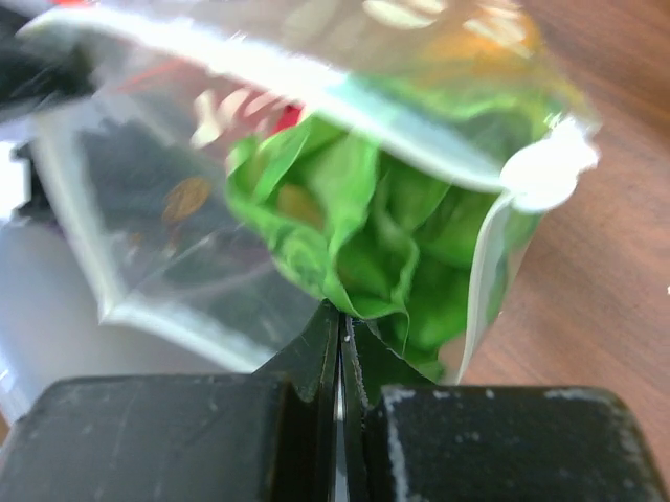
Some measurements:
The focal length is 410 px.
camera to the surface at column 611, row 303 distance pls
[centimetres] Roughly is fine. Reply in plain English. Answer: From the lens, the surface at column 611, row 303 is about 29 cm away.
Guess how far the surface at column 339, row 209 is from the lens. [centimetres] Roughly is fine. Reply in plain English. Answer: The distance between the lens and the surface at column 339, row 209 is 11 cm.
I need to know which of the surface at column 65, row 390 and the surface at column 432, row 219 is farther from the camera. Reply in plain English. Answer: Depth comparison of the surface at column 65, row 390 and the surface at column 432, row 219: the farther is the surface at column 432, row 219.
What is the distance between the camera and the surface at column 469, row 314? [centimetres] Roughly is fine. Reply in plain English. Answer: From the lens, the surface at column 469, row 314 is about 13 cm away.
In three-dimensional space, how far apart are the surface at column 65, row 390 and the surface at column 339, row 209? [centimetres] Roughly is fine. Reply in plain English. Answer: In the real scene, the surface at column 65, row 390 and the surface at column 339, row 209 are separated by 9 cm, point to point.
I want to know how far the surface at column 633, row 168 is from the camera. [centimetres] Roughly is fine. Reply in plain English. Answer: The range from the camera to the surface at column 633, row 168 is 28 cm.
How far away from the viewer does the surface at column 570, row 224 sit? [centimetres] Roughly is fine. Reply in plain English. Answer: The distance from the camera to the surface at column 570, row 224 is 30 cm.
